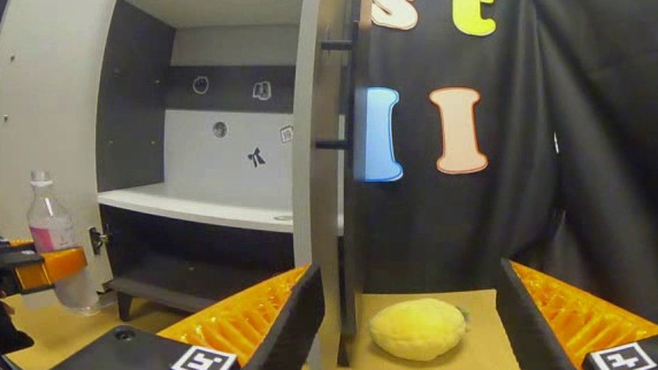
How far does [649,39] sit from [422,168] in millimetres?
787

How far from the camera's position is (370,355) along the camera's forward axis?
0.72m

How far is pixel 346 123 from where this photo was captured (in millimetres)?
540

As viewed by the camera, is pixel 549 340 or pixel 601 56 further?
pixel 601 56

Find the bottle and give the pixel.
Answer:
(54, 240)

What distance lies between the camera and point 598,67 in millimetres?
772

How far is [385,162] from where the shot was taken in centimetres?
105.1

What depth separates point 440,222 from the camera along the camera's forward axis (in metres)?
1.12

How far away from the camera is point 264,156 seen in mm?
916

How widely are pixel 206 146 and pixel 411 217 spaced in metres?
0.65

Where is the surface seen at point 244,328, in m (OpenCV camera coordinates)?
(-0.031, 0.056, 0.115)

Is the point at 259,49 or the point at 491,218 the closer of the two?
the point at 259,49

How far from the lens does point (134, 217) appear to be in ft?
2.65

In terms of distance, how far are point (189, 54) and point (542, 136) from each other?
1.12 m

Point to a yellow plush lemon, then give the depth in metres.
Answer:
[419,329], 0.650 metres

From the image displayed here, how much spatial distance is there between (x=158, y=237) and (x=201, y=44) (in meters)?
0.59

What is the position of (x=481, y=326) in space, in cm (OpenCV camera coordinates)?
(33.7, 40.9, 77.7)

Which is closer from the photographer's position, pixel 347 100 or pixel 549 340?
pixel 549 340

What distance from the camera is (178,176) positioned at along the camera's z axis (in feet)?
3.15
